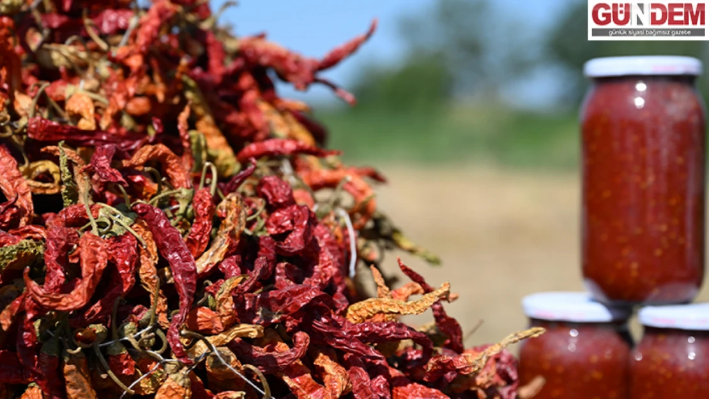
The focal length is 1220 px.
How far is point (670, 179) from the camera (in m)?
0.870
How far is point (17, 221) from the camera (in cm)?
68.3
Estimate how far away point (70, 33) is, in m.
0.815
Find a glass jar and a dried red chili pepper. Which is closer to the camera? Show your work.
Glass jar: at (642, 180), depth ≈ 87.0 cm
Dried red chili pepper: at (177, 268), depth ≈ 65.5 cm
Comparison: 65.5 < 87.0
Answer: dried red chili pepper
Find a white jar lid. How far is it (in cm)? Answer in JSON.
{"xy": [643, 65], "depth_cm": 86.9}
